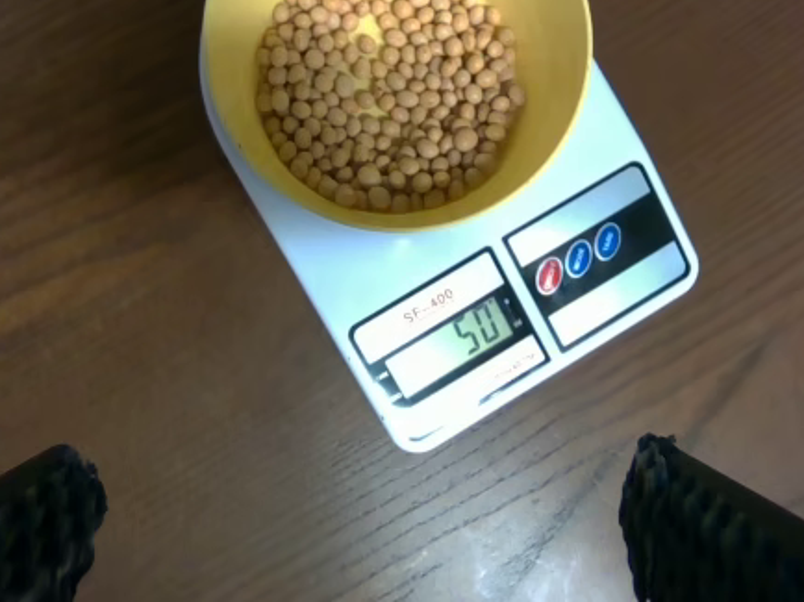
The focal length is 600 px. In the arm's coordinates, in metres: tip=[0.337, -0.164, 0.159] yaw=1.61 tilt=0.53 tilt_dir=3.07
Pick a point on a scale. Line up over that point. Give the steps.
Scale: at (621, 139)
Spot straight below the gripper: (337, 376)
Gap right in the image ≈ 0.115 m
Gap up in the image ≈ 0.100 m
Image right, in the arm's axes = (cos(yaw), sin(yaw)) = (cos(1.61), sin(1.61)) = (-0.039, 0.999)
Image up, in the arm's axes = (-sin(yaw), cos(yaw)) = (-0.999, -0.039)
Move = gap right × image right + gap up × image up = 0.115 × (-0.039, 0.999) + 0.100 × (-0.999, -0.039) = (-0.104, 0.111) m
Goal = tip + move = (0.337, -0.164) + (-0.104, 0.111) = (0.233, -0.053) m
Length of the move = √((-0.104)² + 0.111²) = 0.152 m
Lined up before the move (within 0.02 m)? 0.152 ≥ 0.02, so no
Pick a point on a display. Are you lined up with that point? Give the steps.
Display: at (464, 328)
Spot straight below the gripper: (337, 376)
Gap right in the image ≈ 0.050 m
Gap up in the image ≈ 0.021 m
Image right, in the arm's axes = (cos(yaw), sin(yaw)) = (cos(1.61), sin(1.61)) = (-0.039, 0.999)
Image up, in the arm's axes = (-sin(yaw), cos(yaw)) = (-0.999, -0.039)
Move = gap right × image right + gap up × image up = 0.050 × (-0.039, 0.999) + 0.021 × (-0.999, -0.039) = (-0.023, 0.049) m
Goal = tip + move = (0.337, -0.164) + (-0.023, 0.049) = (0.314, -0.115) m
Length of the move = √((-0.023)² + 0.049²) = 0.054 m
Lined up (within 0.02 m)? 0.054 ≥ 0.02, so no
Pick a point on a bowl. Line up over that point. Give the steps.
Bowl: at (547, 37)
Spot straight below the gripper: (337, 376)
Gap right in the image ≈ 0.069 m
Gap up in the image ≈ 0.122 m
Image right, in the arm's axes = (cos(yaw), sin(yaw)) = (cos(1.61), sin(1.61)) = (-0.039, 0.999)
Image up, in the arm's axes = (-sin(yaw), cos(yaw)) = (-0.999, -0.039)
Move = gap right × image right + gap up × image up = 0.069 × (-0.039, 0.999) + 0.122 × (-0.999, -0.039) = (-0.125, 0.064) m
Goal = tip + move = (0.337, -0.164) + (-0.125, 0.064) = (0.212, -0.100) m
Length of the move = √((-0.125)² + 0.064²) = 0.140 m
Lined up before the move (within 0.02 m)? 0.140 ≥ 0.02, so no
